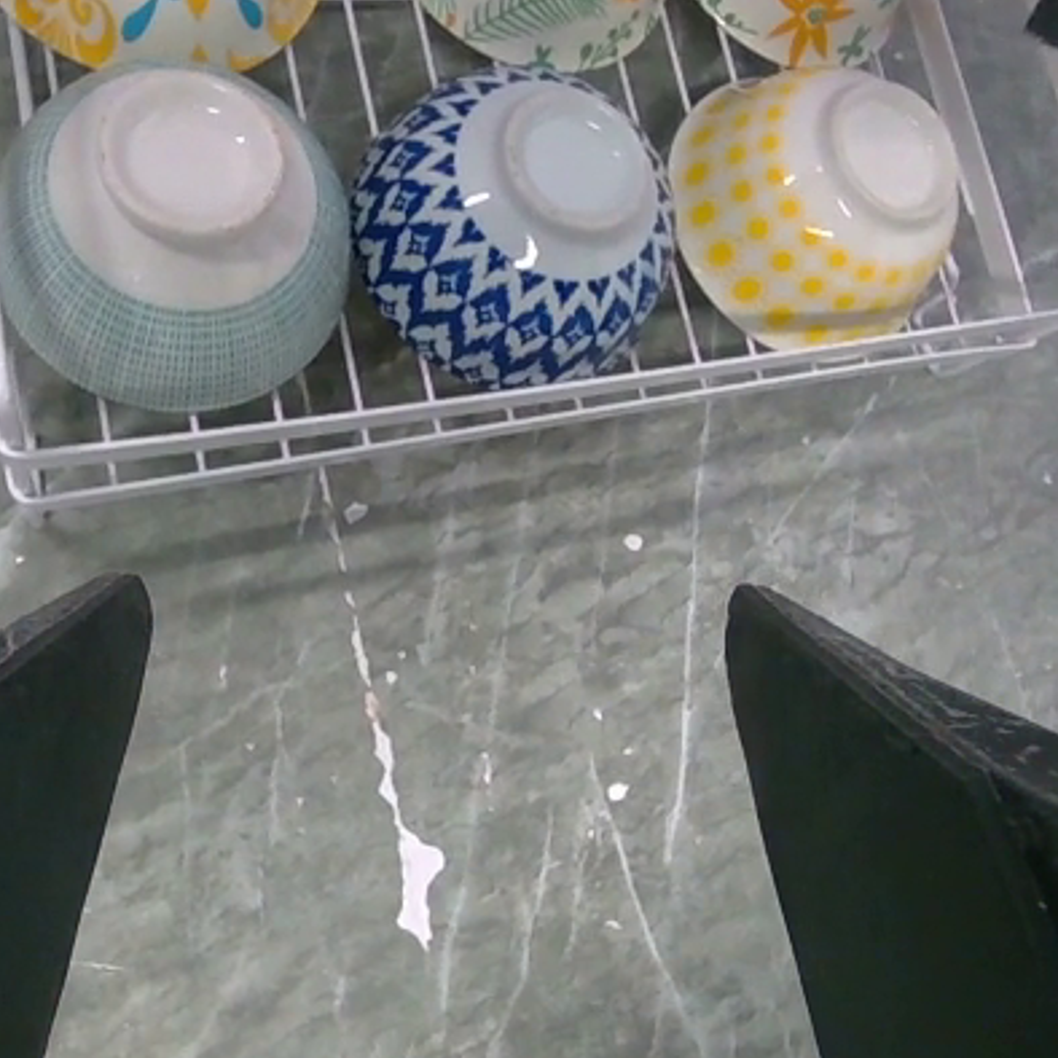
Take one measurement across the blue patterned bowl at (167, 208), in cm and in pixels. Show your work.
True span ≈ 9.7 cm
Edges: (171, 65), (171, 409)
Span in the image = 409 - 65 = 344 px
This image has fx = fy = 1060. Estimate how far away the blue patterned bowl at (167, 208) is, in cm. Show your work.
Depth = focal length × true span / span in the image = 1060 × 9.7 / 344 = 29.9 cm
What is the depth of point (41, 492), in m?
0.344
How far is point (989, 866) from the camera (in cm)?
7.6
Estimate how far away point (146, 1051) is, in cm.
32.3
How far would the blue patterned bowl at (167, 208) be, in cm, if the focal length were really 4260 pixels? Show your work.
Depth = focal length × true span / span in the image = 4260 × 9.7 / 344 = 120.1 cm
